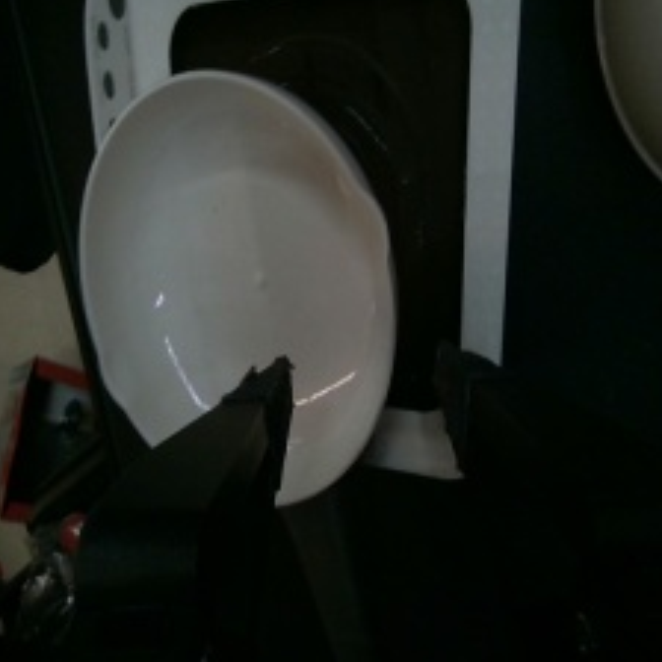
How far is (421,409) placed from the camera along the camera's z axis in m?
0.183

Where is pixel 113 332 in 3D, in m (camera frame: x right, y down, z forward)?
(-0.093, 0.000, 0.199)

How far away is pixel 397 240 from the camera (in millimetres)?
177

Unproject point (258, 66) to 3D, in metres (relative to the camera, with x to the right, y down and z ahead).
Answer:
(-0.029, -0.079, 0.184)

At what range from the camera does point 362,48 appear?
0.167 m

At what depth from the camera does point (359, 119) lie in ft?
0.566

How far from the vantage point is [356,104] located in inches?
6.77

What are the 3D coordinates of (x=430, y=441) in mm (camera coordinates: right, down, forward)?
(39, 33, 183)

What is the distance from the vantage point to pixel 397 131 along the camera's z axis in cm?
16.8

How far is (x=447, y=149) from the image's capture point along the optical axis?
16.3cm

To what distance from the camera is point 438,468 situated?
0.184m

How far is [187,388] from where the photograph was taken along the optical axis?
0.207 meters
